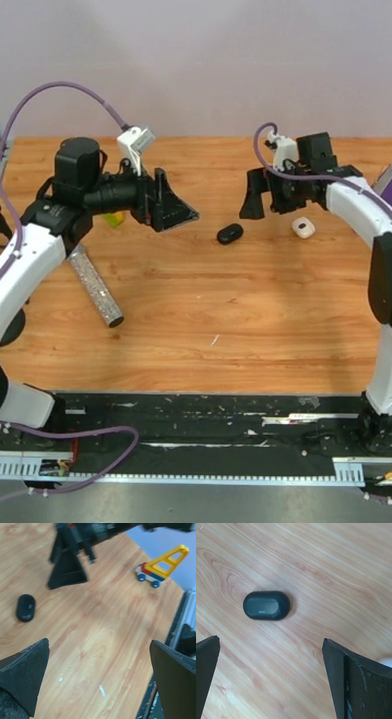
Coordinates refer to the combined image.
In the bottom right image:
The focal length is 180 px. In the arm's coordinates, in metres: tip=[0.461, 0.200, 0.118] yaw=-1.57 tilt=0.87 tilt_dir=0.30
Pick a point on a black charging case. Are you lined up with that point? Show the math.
Black charging case: pixel (266, 605)
Going straight down, the gripper lands at: (296, 629)
Gap right in the picture ≈ -0.034 m
Gap up in the picture ≈ 0.032 m
Picture right, in the arm's axes = (cos(yaw), sin(yaw)) = (cos(-1.57), sin(-1.57)) = (0.001, -1.000)
Picture up, in the arm's axes = (-sin(yaw), cos(yaw)) = (1.000, 0.001)
Move = gap right * picture right + gap up * picture up = -0.034 * (0.001, -1.000) + 0.032 * (1.000, 0.001) = (0.032, 0.034) m
New position = tip + move = (0.461, 0.200) + (0.032, 0.034) = (0.493, 0.234) m
Length of the move = sqrt(0.032^2 + 0.034^2) = 0.047 m
Lined up (within 0.02 m)? 0.047 >= 0.02, so no
